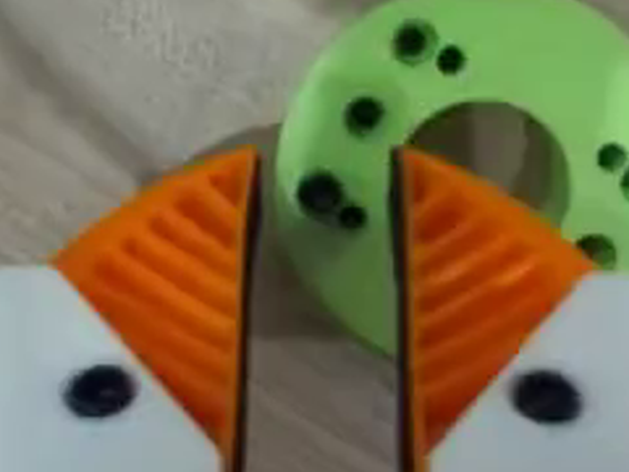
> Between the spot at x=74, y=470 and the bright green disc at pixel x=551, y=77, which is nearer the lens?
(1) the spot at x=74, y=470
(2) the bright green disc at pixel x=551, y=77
1
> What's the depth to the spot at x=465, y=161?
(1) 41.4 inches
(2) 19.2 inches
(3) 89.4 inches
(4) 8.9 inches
4
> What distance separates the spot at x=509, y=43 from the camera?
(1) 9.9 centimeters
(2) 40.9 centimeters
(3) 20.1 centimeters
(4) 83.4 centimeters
3
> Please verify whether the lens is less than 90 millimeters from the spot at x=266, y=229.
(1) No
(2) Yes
1
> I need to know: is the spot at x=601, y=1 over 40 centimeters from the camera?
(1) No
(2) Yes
1
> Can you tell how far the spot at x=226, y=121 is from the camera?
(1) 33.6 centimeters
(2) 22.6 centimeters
2
